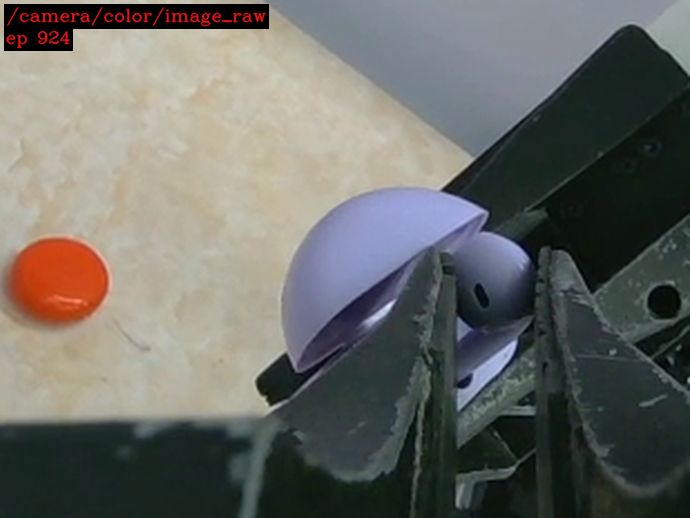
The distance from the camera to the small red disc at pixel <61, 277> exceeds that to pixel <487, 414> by 323 millimeters.
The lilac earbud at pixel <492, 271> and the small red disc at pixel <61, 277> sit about 399 millimeters from each other.
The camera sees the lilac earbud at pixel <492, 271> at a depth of 138 millimeters.
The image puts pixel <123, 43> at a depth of 648 millimeters.
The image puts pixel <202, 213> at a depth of 597 millimeters.
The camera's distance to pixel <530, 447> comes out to 227 millimeters.
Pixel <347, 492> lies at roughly 47 millimeters from the camera.
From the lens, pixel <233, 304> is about 568 millimeters away.
